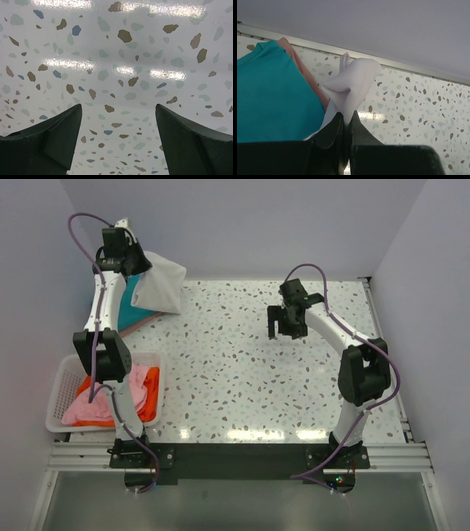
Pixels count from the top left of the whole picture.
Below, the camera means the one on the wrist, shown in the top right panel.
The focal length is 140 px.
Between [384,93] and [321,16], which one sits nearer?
[321,16]

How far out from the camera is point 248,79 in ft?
0.90

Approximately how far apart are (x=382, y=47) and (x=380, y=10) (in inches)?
5.82

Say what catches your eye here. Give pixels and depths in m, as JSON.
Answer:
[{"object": "white t-shirt", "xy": [353, 82], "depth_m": 0.129}, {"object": "teal t-shirt", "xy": [273, 98], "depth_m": 0.278}]

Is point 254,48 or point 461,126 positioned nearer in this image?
point 254,48

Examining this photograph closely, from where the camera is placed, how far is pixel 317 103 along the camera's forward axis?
30.1 centimetres

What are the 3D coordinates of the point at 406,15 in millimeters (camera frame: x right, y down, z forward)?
(93, -135, 259)

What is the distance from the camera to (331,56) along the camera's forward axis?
39.6cm

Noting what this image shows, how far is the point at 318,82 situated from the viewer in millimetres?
373

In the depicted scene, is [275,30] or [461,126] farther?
[461,126]

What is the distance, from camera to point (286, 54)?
0.903 feet

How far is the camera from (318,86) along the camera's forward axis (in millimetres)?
371

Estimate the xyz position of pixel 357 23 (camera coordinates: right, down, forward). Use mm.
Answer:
(5, -138, 301)

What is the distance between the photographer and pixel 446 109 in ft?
1.67

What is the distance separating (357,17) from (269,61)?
0.20 meters

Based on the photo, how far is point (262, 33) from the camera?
357 mm

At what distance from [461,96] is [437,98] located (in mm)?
124

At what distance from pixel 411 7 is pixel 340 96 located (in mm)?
209
